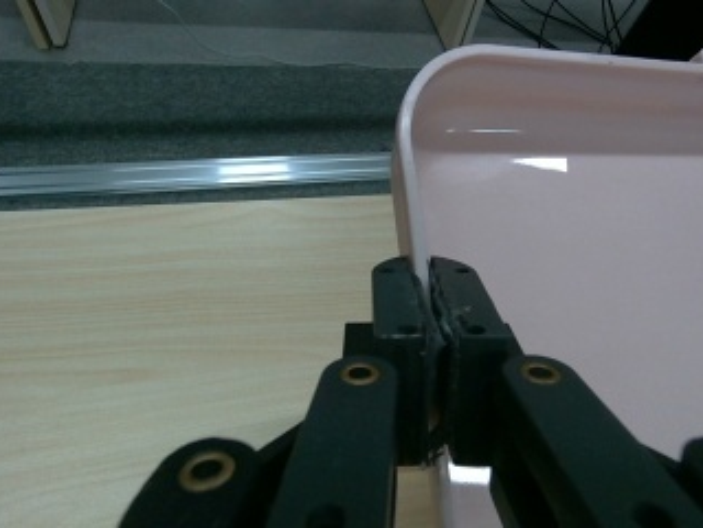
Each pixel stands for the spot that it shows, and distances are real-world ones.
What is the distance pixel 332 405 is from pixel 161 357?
0.217m

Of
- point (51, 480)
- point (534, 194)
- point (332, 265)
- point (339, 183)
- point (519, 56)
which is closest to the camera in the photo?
point (519, 56)

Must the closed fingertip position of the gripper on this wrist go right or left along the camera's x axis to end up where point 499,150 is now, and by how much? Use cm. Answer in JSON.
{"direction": "right", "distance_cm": 4.3}

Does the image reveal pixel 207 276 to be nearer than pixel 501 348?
No

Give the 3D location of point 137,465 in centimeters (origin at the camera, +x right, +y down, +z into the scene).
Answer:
(-9.9, 9.4, 22.7)

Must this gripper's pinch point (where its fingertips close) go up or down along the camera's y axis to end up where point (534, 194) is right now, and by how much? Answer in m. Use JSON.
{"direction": "up", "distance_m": 0.035}

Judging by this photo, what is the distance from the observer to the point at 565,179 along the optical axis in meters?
0.190

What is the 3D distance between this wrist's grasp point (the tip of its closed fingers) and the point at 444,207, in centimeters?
7.6

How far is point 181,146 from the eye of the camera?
119.7 centimetres

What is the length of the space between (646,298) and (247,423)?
19.2cm

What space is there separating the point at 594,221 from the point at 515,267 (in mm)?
42

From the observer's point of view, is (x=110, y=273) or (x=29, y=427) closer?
(x=29, y=427)

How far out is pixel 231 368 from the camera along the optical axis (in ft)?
0.844

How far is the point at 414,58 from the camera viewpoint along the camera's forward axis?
1.501 m

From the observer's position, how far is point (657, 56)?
116.9 centimetres

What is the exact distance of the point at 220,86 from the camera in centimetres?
132.6

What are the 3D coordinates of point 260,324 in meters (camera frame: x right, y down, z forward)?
(-0.051, 0.034, 0.273)

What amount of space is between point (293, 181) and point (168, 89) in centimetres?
46.3

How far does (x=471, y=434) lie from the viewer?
3.12 inches

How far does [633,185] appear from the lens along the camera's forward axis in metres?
0.193

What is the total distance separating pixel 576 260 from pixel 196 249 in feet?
0.705

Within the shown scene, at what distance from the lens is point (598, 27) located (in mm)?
1568

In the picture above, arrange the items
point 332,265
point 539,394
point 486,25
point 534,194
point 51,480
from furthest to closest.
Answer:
point 486,25
point 332,265
point 51,480
point 534,194
point 539,394

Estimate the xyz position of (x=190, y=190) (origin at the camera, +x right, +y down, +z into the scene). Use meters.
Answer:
(-0.364, -0.167, 1.106)

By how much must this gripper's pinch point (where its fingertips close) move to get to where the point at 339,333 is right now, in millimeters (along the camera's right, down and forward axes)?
(-23, 32, 163)

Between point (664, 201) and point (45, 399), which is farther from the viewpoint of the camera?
point (45, 399)
